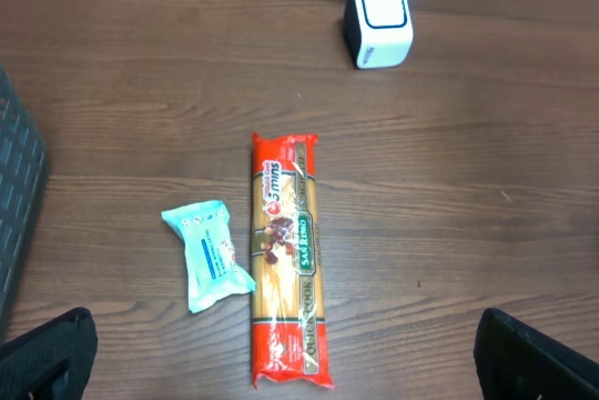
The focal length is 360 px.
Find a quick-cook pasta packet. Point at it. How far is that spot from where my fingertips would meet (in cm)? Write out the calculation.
Where the fingertips would meet: pixel (275, 328), depth ~ 9.5 cm
Quick-cook pasta packet: pixel (290, 340), depth ~ 38.6 cm
Ahead = object depth - fingertip depth = 38.6 - 9.5 = 29.1 cm
Right of the fingertips ~ 1.2 cm
Down from the fingertips ~ 11.6 cm
Total distance = sqrt(ahead**2 + right**2 + down**2) = sqrt(29.1**2 + 1.2**2 + 11.6**2) = 31.3 cm
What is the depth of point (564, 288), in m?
0.485
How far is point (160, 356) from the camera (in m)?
0.394
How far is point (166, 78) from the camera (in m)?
0.545
